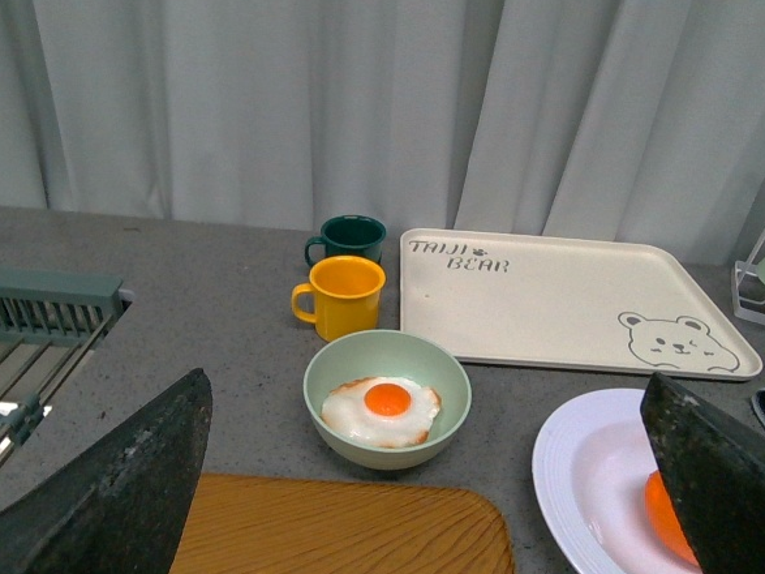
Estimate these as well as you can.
State the lateral offset of the plate at pixel [570, 454] with respect to the gripper tips. I need it in cm.
=> right 14.5
What's the depth to the plate at pixel [570, 454] in cm?
=> 40.5
To point my fingers straight at the plate at pixel [570, 454], up or down in my image?
=> down
